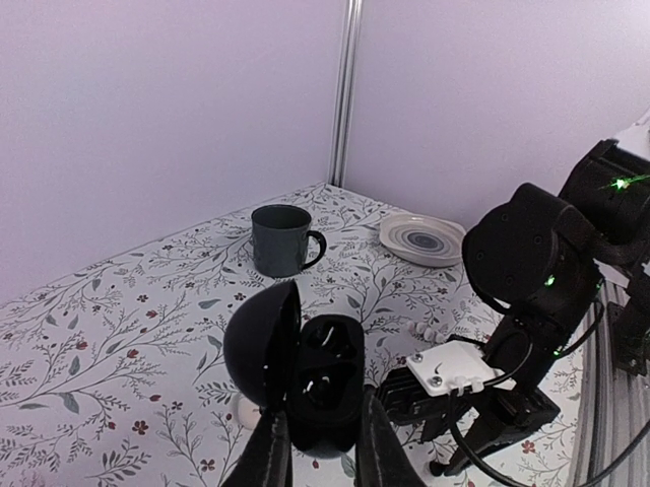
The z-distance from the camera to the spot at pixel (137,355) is 35.2 centimeters.
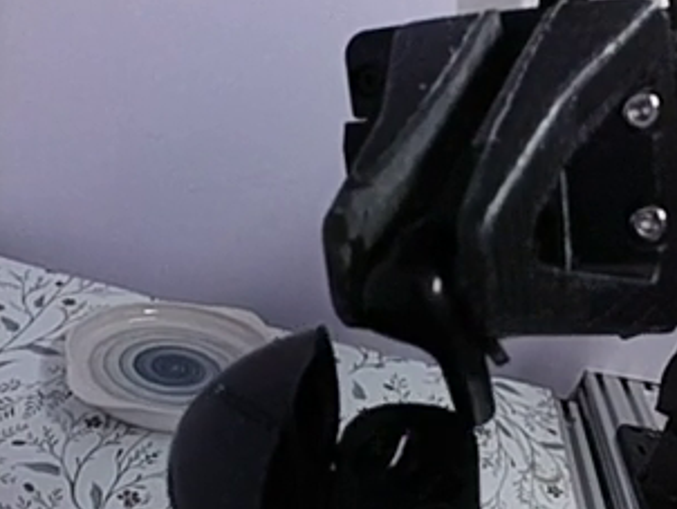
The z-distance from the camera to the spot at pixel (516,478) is 58.6 centimeters.
